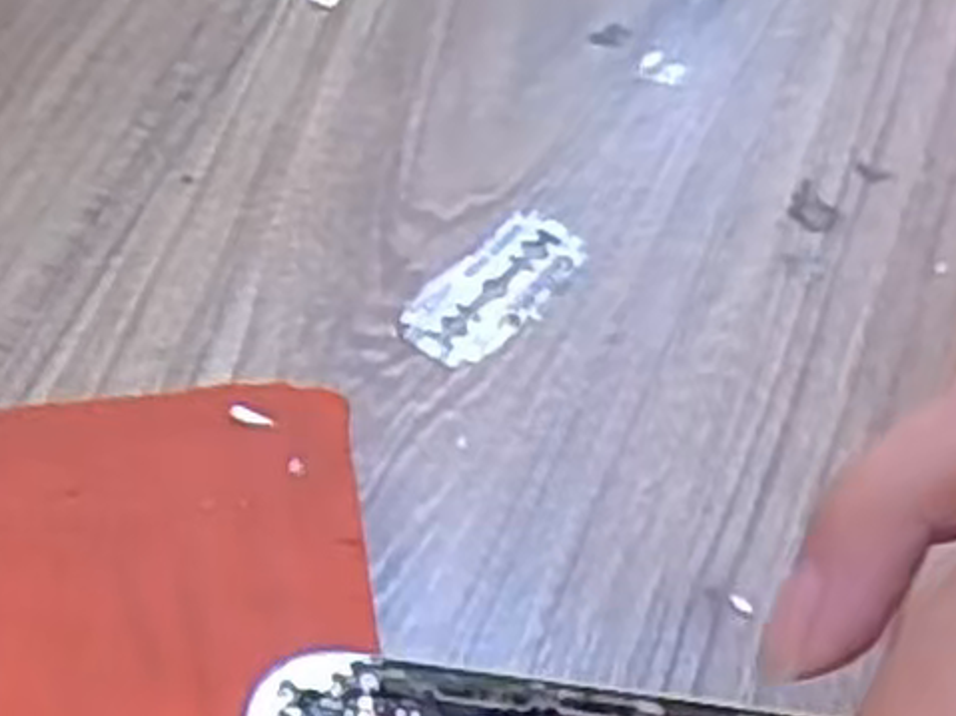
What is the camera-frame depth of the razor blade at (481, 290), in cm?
29.8
